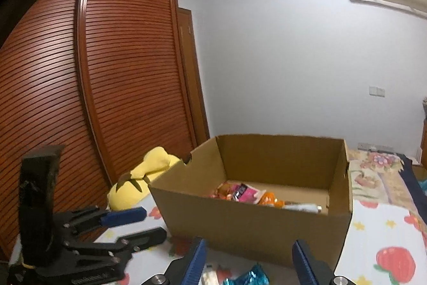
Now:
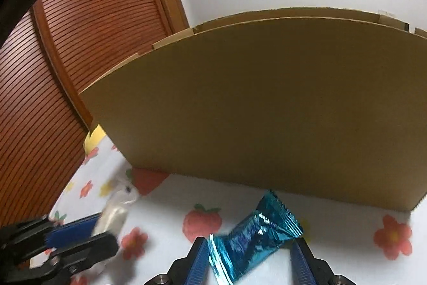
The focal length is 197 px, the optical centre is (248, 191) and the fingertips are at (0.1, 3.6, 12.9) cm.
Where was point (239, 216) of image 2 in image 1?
[241, 272]
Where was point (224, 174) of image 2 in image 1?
[234, 250]
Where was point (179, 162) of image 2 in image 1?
[204, 236]
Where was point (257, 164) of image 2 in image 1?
[251, 248]
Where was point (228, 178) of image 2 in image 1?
[235, 253]
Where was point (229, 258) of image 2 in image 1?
out of view
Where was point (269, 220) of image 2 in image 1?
[255, 275]
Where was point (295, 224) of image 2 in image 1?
[267, 277]
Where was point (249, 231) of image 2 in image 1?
[245, 279]
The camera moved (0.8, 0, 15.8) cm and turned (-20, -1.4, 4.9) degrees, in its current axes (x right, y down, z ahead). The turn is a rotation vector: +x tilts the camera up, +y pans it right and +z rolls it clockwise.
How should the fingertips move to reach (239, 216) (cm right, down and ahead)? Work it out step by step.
Match in image 1: (241, 272)
Lens distortion: too large to triangulate
Depth by eye ≈ 15.3 cm
Right of the camera = (x - centre x) · depth / focal length = (239 - 248) · 15.3 / 197 = -0.7 cm
Down from the camera = (y - centre y) · depth / focal length = (216 - 191) · 15.3 / 197 = 1.9 cm
From the fingertips = (right, down, depth) - fingertips = (-0.7, 1.9, 15.3) - (0.1, 3.6, 12.9) = (-0.8, -1.7, 2.4) cm
Between the fingers? no
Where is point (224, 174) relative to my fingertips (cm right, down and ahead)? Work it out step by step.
Match in image 1: (234, 250)
Lens distortion: small
Without the rotation = (234, 250) rotated by (20, 1.4, -4.9) degrees = (241, 180)
Parallax in x = 241 - 224 = 17 px
Pixels from centre = 241 - 248 = -7 px
Depth = (focal length · move right - pixels from centre · move ahead) / parallax = (197 · 0.8 - (-7) · 15.8) / 17 = (157.6 - (-110.6)) / 17 = 268.2 / 17 = 15.8 cm
Right of the camera = (x - centre x) · depth / focal length = (224 - 248) · 15.8 / 197 = -1.9 cm
Down from the camera = (y - centre y) · depth / focal length = (174 - 191) · 15.8 / 197 = -1.4 cm
From the fingertips = (right, down, depth) - fingertips = (-1.9, -1.4, 15.8) - (0.1, 3.6, 12.9) = (-2.0, -5.0, 2.9) cm
Between the fingers? no
